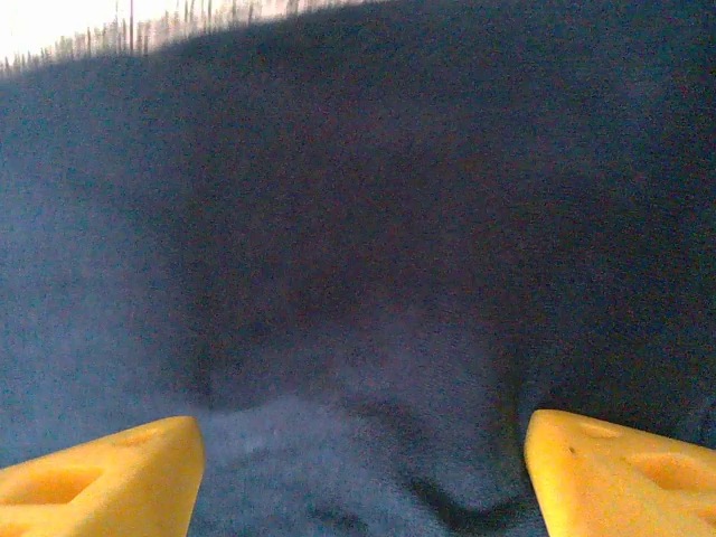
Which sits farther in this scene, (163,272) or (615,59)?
(163,272)

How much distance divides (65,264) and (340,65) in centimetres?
8.3

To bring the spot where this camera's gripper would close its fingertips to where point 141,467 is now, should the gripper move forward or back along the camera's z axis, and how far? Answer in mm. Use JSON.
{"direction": "back", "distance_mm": 23}

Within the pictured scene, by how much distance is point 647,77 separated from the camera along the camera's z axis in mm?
75

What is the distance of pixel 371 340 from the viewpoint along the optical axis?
96mm

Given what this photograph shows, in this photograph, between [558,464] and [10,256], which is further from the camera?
[10,256]

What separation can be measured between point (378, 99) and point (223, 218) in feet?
0.14

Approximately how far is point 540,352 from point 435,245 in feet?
0.10

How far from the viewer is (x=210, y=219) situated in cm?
9.7

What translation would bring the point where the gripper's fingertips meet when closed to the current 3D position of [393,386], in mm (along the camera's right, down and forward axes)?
(6, -9, 4)

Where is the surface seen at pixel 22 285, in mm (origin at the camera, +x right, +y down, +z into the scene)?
(-87, 5, 111)

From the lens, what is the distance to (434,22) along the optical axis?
8.0 cm

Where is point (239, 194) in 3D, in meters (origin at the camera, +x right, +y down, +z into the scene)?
(-0.026, -0.016, 0.094)

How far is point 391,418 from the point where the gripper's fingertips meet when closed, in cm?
0.8

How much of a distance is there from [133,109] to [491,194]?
0.257ft

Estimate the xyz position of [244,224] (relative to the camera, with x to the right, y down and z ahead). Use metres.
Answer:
(-0.026, -0.010, 0.096)

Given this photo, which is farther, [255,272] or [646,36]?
[255,272]

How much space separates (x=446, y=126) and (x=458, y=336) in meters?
0.04

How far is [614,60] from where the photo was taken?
0.07 m

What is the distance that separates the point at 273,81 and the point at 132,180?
0.04m

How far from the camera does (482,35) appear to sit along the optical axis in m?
0.08

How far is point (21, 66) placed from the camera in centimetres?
9.7

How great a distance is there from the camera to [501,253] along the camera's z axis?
86mm

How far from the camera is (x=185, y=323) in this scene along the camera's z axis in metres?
0.10

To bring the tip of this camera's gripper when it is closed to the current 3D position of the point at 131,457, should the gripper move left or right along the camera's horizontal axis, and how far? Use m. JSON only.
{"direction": "left", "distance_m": 0.040}
